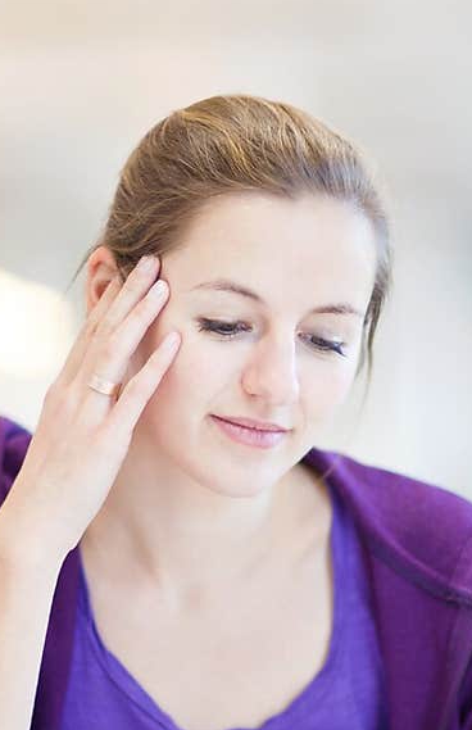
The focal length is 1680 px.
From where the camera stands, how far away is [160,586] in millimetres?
1327

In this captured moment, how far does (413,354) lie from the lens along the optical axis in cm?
958

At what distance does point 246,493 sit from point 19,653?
24 cm

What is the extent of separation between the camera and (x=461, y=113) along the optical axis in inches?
277

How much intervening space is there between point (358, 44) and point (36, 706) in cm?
516

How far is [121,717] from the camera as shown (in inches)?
48.1

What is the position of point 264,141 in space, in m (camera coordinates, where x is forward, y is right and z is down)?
(1.27, 0.02, -0.17)

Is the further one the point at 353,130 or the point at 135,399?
the point at 353,130

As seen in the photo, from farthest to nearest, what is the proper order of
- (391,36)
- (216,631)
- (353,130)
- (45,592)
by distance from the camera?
(353,130) > (391,36) > (216,631) > (45,592)

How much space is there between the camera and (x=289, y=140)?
4.19ft

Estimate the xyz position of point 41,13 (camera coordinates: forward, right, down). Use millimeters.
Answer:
(5775, -652, -1177)

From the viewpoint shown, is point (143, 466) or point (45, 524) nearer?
point (45, 524)

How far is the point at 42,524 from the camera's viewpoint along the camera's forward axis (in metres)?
1.12

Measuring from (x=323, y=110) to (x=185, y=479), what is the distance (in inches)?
231

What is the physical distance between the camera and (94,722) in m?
1.22

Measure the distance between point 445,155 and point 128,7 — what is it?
2490 mm

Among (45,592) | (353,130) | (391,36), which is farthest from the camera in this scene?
(353,130)

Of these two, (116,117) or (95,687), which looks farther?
(116,117)

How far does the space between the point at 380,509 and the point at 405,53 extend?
16.6 feet

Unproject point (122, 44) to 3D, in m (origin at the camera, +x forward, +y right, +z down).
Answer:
(6.00, -0.40, -1.12)

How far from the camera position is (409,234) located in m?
8.75

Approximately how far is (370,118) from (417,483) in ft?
19.4

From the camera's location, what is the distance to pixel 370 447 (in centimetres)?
896
